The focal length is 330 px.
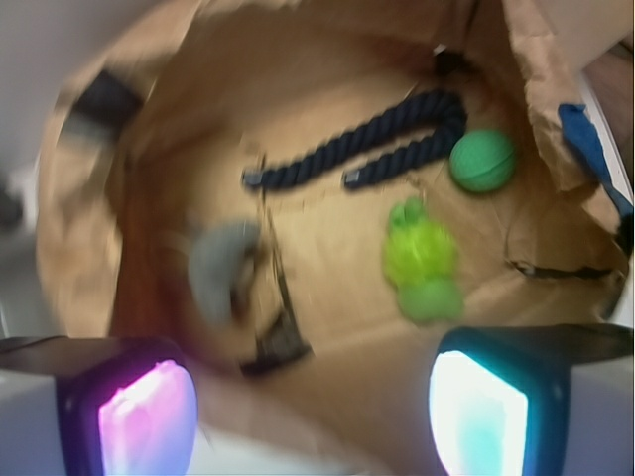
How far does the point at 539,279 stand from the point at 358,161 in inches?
5.40

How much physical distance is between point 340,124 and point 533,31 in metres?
0.13

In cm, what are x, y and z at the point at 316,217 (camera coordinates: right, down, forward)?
(1.0, -1.7, 22.9)

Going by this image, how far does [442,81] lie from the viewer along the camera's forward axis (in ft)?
0.76

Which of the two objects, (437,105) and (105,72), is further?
(437,105)

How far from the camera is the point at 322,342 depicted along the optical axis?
220 mm

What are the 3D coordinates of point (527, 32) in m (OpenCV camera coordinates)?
(0.097, -0.091, 0.129)

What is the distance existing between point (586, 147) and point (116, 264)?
20.5cm

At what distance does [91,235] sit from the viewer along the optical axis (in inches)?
5.43

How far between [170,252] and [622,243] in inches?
9.58

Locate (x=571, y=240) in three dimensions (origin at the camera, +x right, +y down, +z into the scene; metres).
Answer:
(0.147, -0.001, 0.169)

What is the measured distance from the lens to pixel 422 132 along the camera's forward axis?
22.8cm

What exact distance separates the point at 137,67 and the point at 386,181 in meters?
0.16

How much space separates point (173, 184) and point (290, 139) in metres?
0.09

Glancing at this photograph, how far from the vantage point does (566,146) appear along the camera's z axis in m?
0.13

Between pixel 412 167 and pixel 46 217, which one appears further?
pixel 412 167

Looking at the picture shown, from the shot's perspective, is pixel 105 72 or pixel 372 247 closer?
pixel 105 72

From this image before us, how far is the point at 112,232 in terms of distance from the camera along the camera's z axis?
0.14 metres

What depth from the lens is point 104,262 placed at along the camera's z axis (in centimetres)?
13.6

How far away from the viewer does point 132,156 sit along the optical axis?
0.727 ft

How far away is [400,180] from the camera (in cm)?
22.9
